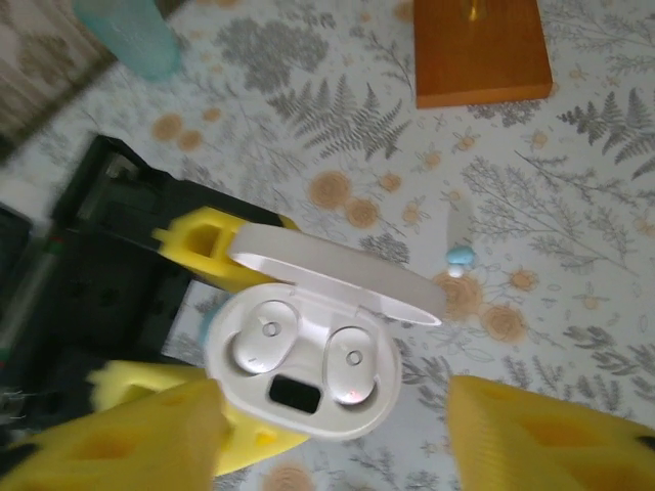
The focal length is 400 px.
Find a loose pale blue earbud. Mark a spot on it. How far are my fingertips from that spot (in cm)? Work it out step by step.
Where the fingertips would meet: at (335, 397), depth ≈ 9.3 cm
Loose pale blue earbud: at (460, 255), depth ≈ 31.6 cm
Ahead = object depth − fingertip depth = 31.6 − 9.3 = 22.3 cm
Right of the fingertips ≈ 10.1 cm
Down from the fingertips ≈ -2.8 cm
Straight-line distance = √(ahead² + right² + down²) = √(22.3² + 10.1² + (-2.8)²) = 24.6 cm
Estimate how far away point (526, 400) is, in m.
0.076
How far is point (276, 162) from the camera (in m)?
0.404
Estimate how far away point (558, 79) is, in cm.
37.4
